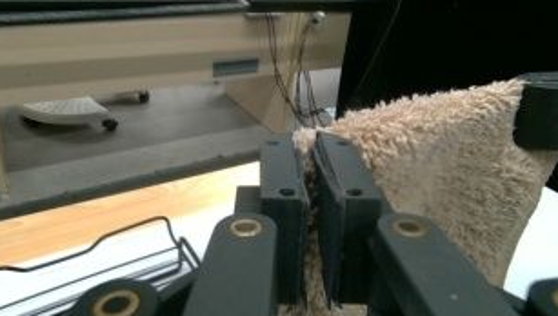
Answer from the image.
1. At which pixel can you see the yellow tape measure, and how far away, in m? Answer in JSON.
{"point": null, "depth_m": null}
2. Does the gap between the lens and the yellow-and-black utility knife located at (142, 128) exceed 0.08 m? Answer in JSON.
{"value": null}
3. Find the towel and give the pixel. Answer in JSON.
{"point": [424, 162]}
4. From this vantage point, how far off is pixel (213, 46)? Give it in m. Answer in JSON.
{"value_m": 1.49}
